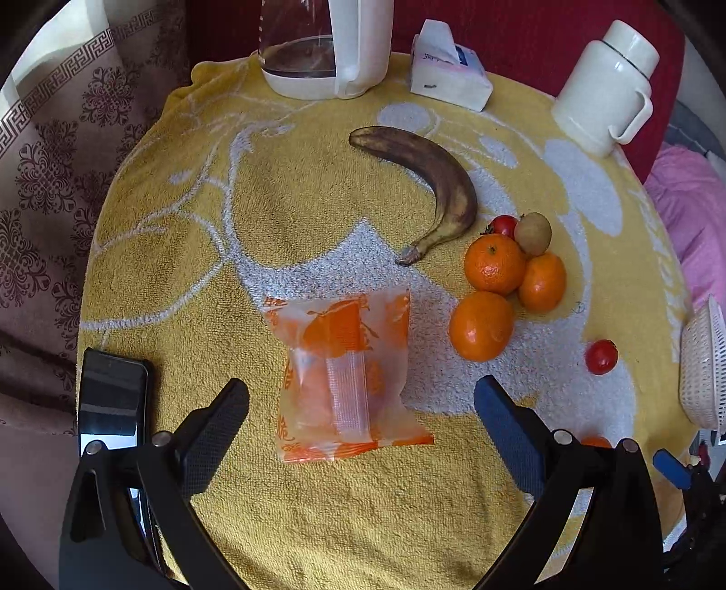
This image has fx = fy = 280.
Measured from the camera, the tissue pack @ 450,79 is 9.0 inches away.
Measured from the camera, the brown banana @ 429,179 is 7.6 inches away.
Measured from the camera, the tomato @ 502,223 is 6.9 inches away.
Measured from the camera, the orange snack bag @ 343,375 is 4.2 inches away.
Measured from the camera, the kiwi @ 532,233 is 5.8 inches away.
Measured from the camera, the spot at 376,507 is 4.9 inches away.
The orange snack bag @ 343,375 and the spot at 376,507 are 3.5 inches apart.
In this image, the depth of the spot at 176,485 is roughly 1.9 inches.
